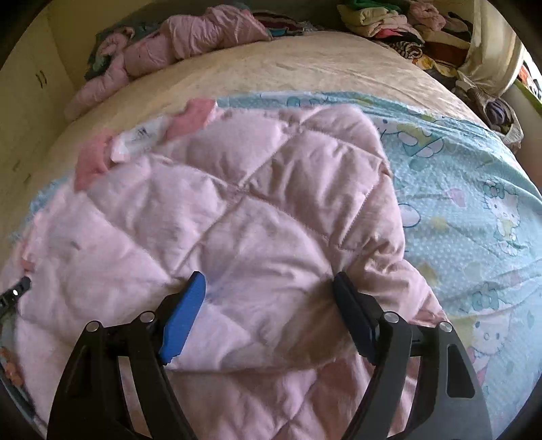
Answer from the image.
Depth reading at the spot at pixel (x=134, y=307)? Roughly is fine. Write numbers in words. Four inches.
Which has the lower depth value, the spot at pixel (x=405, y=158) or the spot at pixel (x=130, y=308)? The spot at pixel (x=130, y=308).
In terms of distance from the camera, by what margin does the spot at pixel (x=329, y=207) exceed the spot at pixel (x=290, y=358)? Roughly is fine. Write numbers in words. One inch.
